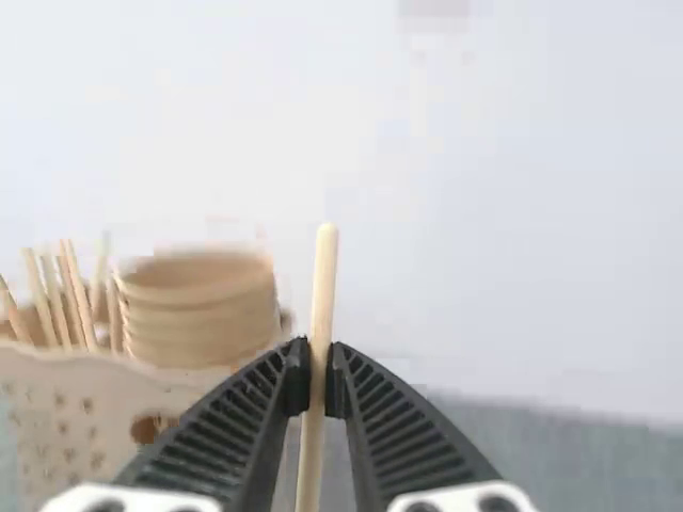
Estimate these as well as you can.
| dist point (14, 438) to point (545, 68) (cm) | 45.3 |
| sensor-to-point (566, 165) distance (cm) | 42.6 |
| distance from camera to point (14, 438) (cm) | 25.6 |
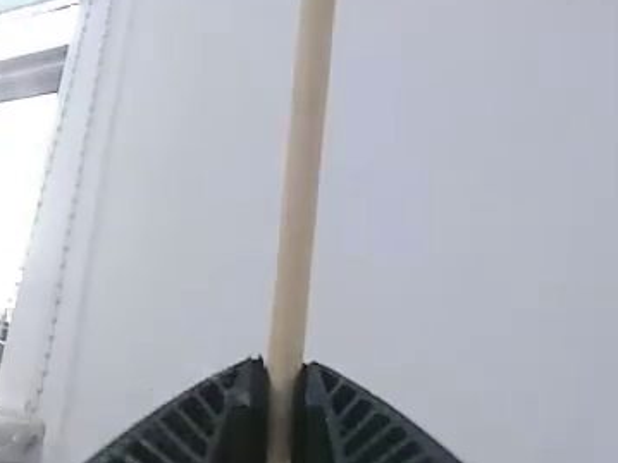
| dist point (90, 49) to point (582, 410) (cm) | 45.4 |
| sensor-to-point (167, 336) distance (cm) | 51.7 |
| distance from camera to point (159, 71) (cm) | 57.5 |
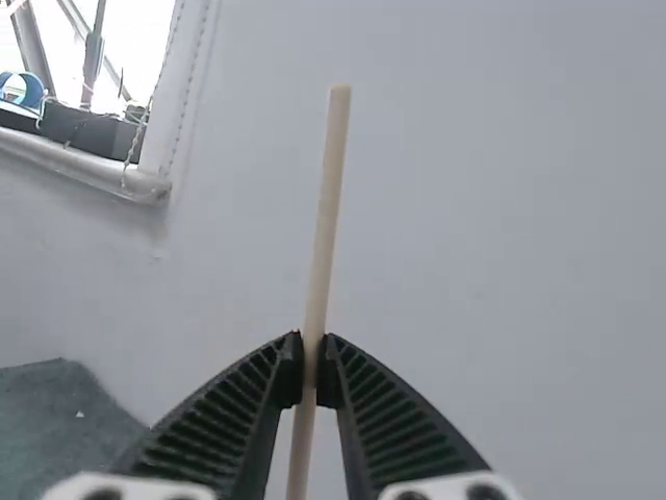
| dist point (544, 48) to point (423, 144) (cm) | 10.5 |
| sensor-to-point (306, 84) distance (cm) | 42.6 |
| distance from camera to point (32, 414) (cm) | 49.7 |
